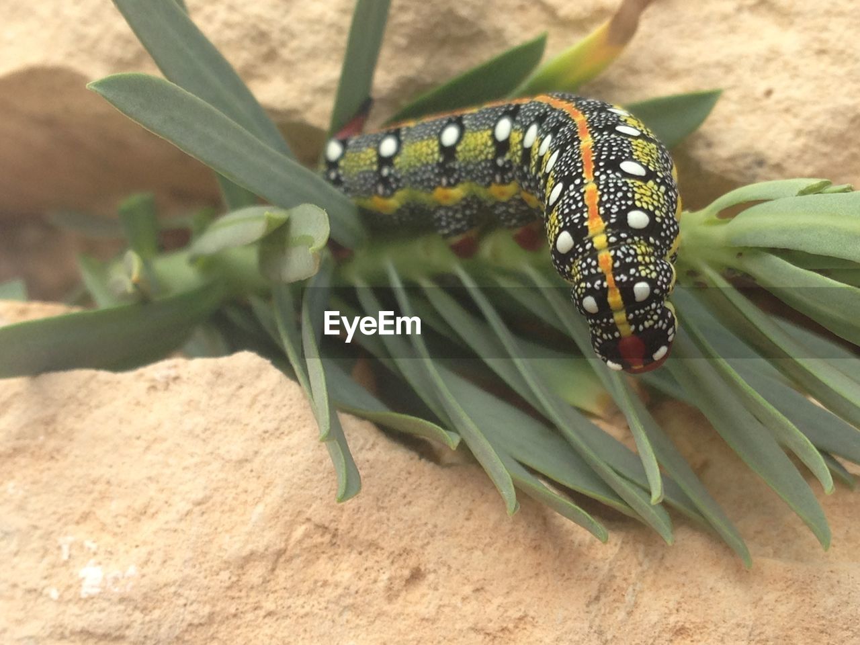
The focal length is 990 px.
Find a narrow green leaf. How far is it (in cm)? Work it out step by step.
Location: (658, 439)
Opposite edges: (534, 272), (748, 566)
Size in the image = sqrt((748 - 534)**2 + (566 - 272)**2) = 364 px
True size ~ 4.6 cm
Depth = focal length * true size / size in the image = 990 * 4.6 / 364 = 12.5 cm
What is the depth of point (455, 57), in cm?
16.4
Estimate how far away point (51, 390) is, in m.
0.131
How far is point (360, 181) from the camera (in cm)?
15.2
